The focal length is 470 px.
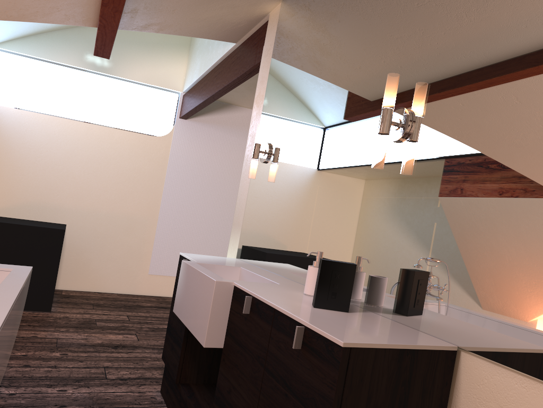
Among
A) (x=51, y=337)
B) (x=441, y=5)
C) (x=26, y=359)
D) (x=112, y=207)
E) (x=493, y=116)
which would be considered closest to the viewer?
(x=493, y=116)

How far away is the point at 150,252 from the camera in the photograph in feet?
18.8

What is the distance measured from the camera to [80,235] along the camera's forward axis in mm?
5400

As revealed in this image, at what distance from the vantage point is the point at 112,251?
555 cm

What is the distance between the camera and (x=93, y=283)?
5502mm

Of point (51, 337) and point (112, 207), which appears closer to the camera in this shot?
point (51, 337)

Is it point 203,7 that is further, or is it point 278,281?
point 203,7

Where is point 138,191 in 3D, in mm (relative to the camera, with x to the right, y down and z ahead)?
(-1589, -374, 5620)

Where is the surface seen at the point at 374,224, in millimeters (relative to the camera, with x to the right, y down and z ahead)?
(373, 8, 1698)

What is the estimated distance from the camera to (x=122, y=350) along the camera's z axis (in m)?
3.53

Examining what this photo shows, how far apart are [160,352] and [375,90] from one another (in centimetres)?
265

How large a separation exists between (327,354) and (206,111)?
5.11 meters

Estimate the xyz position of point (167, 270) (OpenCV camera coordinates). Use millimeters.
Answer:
(-1285, 585, 5823)

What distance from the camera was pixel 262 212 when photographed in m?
2.70

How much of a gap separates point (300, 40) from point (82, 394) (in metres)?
2.35

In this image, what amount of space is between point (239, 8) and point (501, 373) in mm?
2663

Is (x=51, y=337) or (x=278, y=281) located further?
(x=51, y=337)

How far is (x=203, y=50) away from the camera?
5.07 m

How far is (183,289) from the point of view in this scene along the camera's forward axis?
2302 millimetres

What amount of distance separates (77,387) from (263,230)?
1.43 m

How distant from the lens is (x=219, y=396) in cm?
185

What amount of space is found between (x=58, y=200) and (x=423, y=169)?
15.6ft

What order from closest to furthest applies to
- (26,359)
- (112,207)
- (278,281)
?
(278,281), (26,359), (112,207)
